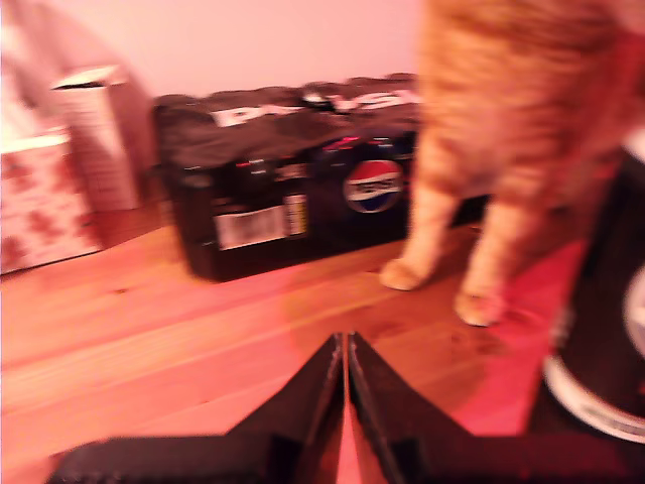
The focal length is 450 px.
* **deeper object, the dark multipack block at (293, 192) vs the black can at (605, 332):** dark multipack block
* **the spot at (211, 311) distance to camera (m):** 0.412
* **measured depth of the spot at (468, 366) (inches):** 14.1
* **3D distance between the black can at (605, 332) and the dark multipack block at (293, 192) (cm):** 30.1
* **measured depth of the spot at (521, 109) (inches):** 11.2
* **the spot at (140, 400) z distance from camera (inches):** 13.0
